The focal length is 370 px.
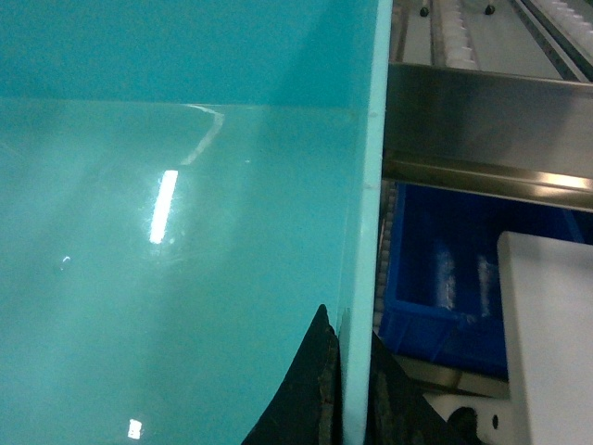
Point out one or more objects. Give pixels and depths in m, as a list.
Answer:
- white panel [547,344]: 0.323 m

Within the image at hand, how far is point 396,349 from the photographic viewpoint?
0.66m

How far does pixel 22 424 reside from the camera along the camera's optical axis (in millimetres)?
162

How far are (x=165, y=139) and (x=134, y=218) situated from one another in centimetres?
4.9

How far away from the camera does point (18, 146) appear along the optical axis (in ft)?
0.72

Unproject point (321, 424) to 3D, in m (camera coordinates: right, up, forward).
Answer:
(0.003, -0.033, 0.063)

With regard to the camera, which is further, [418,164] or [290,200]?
[418,164]

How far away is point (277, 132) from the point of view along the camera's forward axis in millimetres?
207

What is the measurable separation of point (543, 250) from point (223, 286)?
34.5 cm

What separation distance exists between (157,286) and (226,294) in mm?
36

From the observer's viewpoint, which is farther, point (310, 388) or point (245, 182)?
point (245, 182)

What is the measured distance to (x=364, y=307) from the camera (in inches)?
2.89

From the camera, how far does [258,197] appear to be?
196 millimetres

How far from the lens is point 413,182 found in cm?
29.4

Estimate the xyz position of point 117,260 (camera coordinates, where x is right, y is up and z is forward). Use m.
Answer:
(-0.096, -0.016, 0.192)

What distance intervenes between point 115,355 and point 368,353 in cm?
15.1

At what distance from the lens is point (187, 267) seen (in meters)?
0.19
